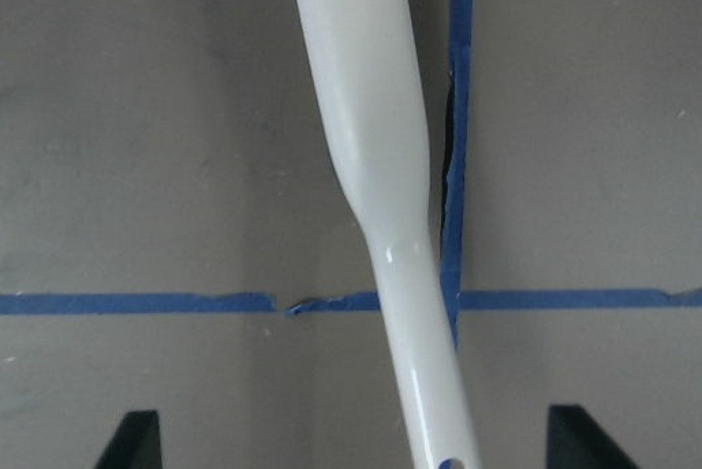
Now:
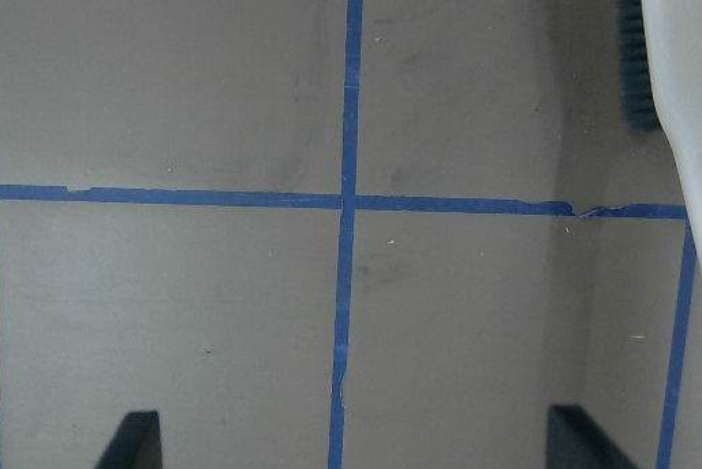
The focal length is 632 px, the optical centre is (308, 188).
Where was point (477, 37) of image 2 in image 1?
[102, 58]
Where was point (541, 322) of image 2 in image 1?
[242, 458]
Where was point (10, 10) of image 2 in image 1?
out of view
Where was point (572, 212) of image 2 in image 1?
[273, 307]
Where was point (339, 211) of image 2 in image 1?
out of view
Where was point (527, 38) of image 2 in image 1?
[180, 58]
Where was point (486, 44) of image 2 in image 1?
[118, 68]
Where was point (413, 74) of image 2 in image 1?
[10, 116]
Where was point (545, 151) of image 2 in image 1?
[224, 222]
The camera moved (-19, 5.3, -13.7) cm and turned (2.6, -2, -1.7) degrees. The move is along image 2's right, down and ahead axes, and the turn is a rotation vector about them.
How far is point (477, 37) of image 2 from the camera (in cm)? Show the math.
Match in image 1: (102, 58)
Lens distortion: small
Without the rotation = (102, 58) rotated by (-2.6, 2, 1.7) degrees = (131, 83)
Disparity in x = 131 - 477 = -346 px
Pixels from centre = 131 - 308 = -177 px
Depth = (focal length × move right - pixels from centre × move ahead) / disparity = (632 × (-19) - (-177) × (-13.7)) / (-346) = (-12008 - 2424.9) / (-346) = -14432.9 / (-346) = 41.7 cm
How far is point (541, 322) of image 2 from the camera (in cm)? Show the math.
Match in image 1: (242, 458)
Lens distortion: small
Without the rotation = (242, 458) rotated by (-2.6, 2, 1.7) degrees = (255, 490)
Disparity in x = 255 - 541 = -286 px
Pixels from centre = 255 - 308 = -53 px
Depth = (focal length × move right - pixels from centre × move ahead) / disparity = (632 × (-19) - (-53) × (-13.7)) / (-286) = (-12008 - 726.1) / (-286) = -12734.1 / (-286) = 44.5 cm
